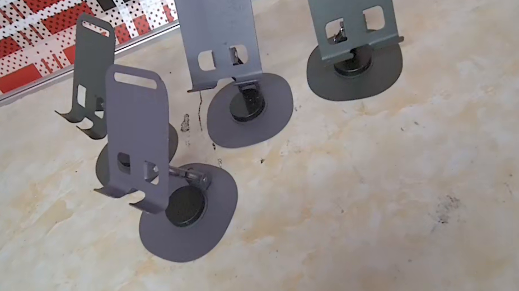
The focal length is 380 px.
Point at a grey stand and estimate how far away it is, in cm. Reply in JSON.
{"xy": [186, 204], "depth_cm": 30.5}
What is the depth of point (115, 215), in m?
0.329
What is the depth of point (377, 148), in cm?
28.4
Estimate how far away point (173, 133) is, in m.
0.363
